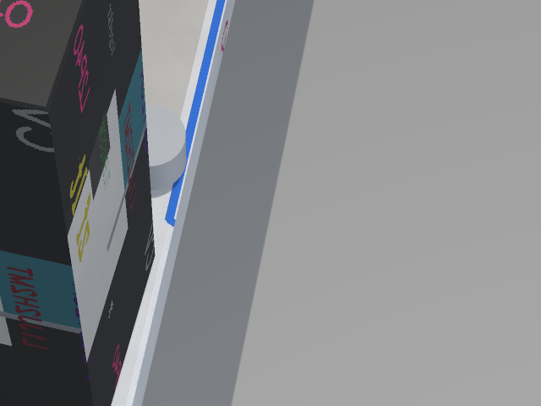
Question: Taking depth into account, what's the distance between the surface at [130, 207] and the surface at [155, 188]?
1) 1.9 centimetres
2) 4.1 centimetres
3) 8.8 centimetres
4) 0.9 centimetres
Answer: 3) 8.8 centimetres

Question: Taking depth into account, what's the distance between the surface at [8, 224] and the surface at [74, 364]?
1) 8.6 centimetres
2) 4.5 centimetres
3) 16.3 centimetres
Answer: 1) 8.6 centimetres

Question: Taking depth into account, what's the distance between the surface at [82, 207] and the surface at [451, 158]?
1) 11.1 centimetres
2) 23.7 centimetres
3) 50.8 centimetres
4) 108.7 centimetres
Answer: 4) 108.7 centimetres

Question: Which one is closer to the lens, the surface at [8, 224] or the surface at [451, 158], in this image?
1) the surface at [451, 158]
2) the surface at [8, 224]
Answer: 2) the surface at [8, 224]

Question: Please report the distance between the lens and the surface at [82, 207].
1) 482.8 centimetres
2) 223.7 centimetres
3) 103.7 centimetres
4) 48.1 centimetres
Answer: 4) 48.1 centimetres

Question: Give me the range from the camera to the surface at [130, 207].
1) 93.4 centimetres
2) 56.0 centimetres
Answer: 2) 56.0 centimetres

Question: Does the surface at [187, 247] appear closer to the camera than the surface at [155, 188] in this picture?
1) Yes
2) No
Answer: 2) No

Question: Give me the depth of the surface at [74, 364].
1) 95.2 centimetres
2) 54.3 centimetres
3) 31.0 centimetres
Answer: 2) 54.3 centimetres

